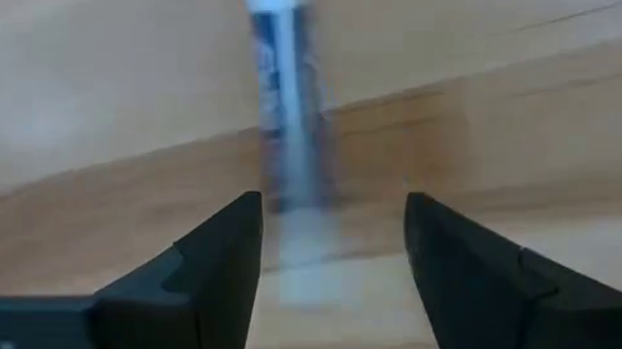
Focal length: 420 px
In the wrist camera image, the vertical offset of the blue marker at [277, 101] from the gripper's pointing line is thirty millimetres up.
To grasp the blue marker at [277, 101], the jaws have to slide left.
